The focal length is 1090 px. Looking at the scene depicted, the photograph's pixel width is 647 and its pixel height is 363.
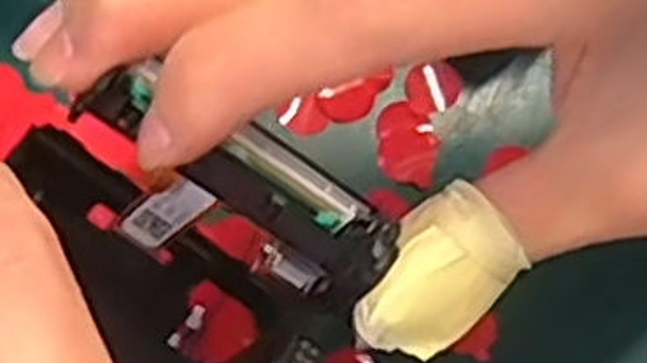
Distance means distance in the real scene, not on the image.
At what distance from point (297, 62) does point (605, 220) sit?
77 mm

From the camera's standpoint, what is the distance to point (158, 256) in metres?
0.234

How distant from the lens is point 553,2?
0.544 ft

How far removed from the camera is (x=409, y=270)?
0.213 m

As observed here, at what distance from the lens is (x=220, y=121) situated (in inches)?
6.75

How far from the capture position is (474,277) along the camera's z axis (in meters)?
0.213

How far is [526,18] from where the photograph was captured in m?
0.167

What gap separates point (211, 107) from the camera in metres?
0.170

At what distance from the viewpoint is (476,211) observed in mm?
212

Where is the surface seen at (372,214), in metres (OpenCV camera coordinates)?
(0.010, 0.007, 0.217)

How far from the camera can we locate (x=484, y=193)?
0.697ft

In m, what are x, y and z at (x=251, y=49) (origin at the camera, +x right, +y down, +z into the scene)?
(-0.011, -0.020, 0.165)

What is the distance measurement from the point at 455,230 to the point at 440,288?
0.012 meters

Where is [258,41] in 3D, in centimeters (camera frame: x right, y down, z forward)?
(-1.0, -2.1, 16.5)
